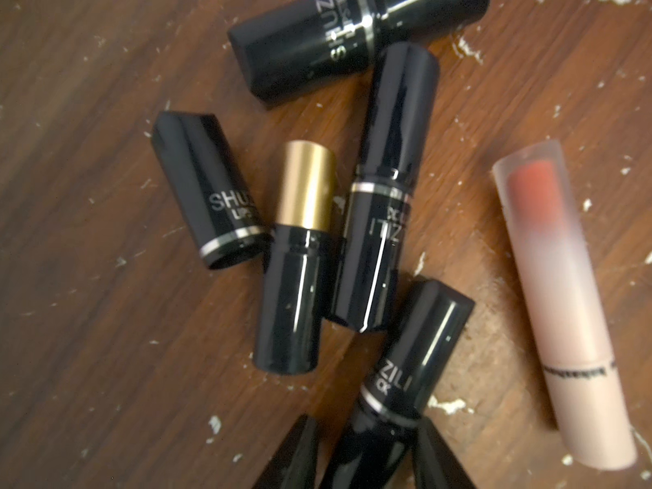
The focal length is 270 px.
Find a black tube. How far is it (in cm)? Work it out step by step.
Location: (408, 68)
Edges: (354, 181), (412, 193)
Apparent span = √((412 - 354)² + (193 - 181)²) = 59 px
Actual span ≈ 1.7 cm
Distance = focal length × actual span / apparent span = 270 × 1.7 / 59 = 7.8 cm
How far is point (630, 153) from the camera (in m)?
0.097
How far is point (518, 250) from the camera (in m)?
0.089
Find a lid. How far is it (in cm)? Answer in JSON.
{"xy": [221, 214], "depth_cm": 7.5}
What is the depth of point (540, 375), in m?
0.098
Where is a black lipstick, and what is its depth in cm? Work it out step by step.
Location: (378, 435)
Edges: (366, 379), (425, 405)
Apparent span = √((425 - 366)² + (405 - 379)²) = 64 px
Actual span ≈ 1.9 cm
Distance = focal length × actual span / apparent span = 270 × 1.9 / 64 = 8.0 cm
